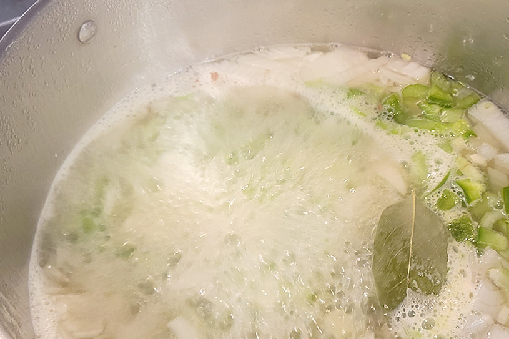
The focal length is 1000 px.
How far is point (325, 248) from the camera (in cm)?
43.3
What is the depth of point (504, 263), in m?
0.43
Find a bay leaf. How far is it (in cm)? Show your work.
Pixel: (409, 251)
Edges: (394, 308), (415, 193)
Apparent size = √((415 − 394)² + (308 − 193)²) = 117 px
True size ≈ 5.0 cm
Distance = focal length × true size / apparent size = 1000 × 5.0 / 117 = 42.7 cm
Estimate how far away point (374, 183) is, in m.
0.46
